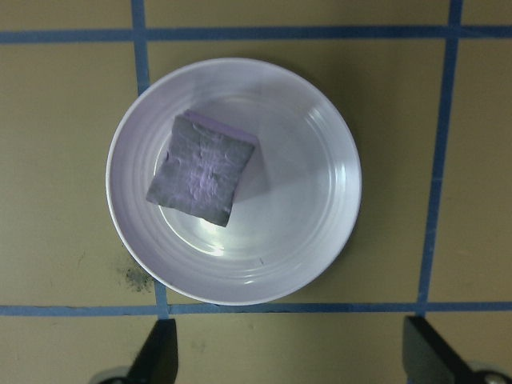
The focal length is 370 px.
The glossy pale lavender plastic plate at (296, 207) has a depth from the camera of 0.332 m.
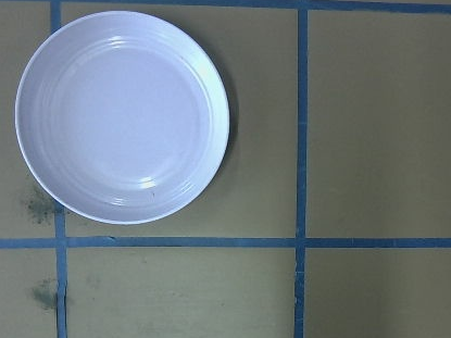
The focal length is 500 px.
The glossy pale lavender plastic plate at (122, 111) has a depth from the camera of 0.493 m.
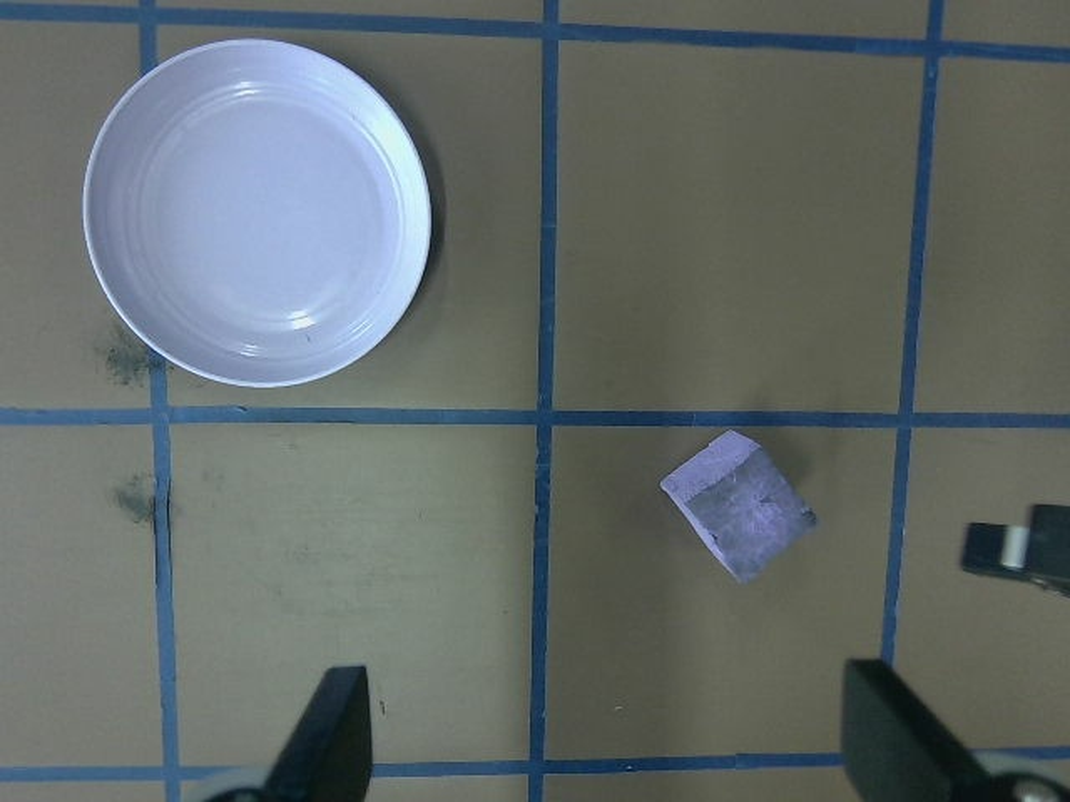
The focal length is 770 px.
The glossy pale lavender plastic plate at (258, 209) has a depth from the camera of 0.469 m.
